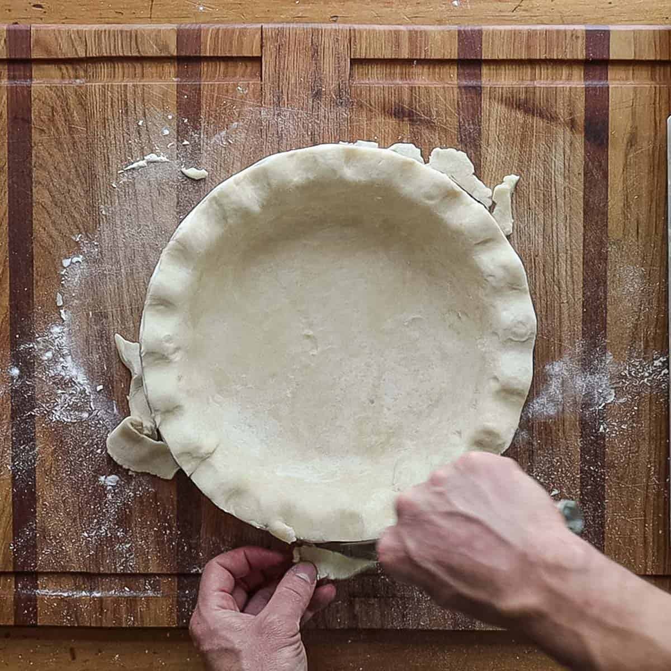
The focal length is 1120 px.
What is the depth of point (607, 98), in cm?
72.5
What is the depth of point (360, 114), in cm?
72.4
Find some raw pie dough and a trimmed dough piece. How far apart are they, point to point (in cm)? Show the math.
Raw pie dough: pixel (332, 339), depth ≈ 71.0 cm
Trimmed dough piece: pixel (138, 425), depth ≈ 71.5 cm
Gap in the image plane ≈ 13.5 cm
Depth gap = 71.5 - 71.0 = 0.5 cm
Total distance = sqrt(gap in the image plane^2 + depth gap^2) = sqrt(13.5^2 + 0.5^2) = 13.5 cm
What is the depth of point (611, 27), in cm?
72.0
